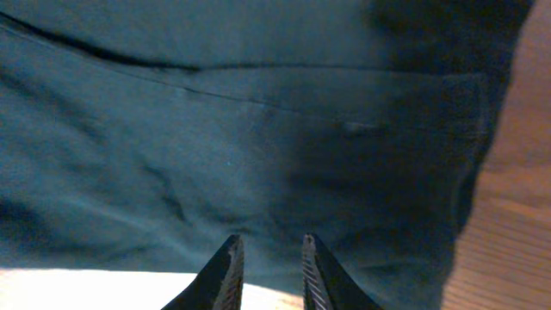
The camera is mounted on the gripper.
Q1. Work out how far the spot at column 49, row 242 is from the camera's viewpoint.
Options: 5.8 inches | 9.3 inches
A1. 5.8 inches

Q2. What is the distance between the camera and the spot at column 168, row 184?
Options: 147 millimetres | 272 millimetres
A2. 147 millimetres

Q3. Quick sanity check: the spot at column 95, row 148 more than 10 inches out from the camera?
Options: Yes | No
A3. No

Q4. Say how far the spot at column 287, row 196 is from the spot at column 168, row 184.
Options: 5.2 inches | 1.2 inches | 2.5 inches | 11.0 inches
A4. 2.5 inches

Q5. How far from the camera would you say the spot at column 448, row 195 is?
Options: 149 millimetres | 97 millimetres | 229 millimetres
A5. 149 millimetres

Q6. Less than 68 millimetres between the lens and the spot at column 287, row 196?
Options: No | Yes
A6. No

